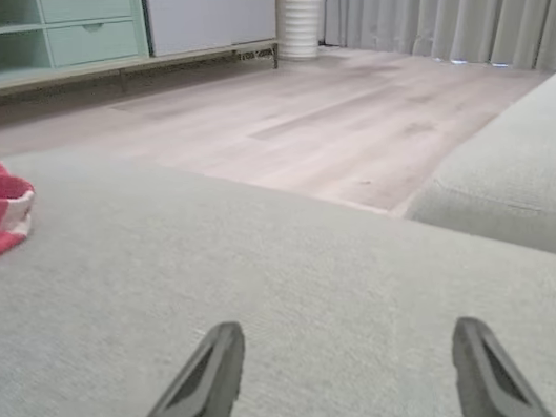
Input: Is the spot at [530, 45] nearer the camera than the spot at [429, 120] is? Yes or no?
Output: No.
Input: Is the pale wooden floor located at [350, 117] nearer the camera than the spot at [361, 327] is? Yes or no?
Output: No.
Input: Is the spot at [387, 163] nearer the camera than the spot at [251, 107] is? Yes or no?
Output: Yes.
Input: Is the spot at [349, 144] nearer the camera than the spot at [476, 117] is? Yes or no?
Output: Yes.
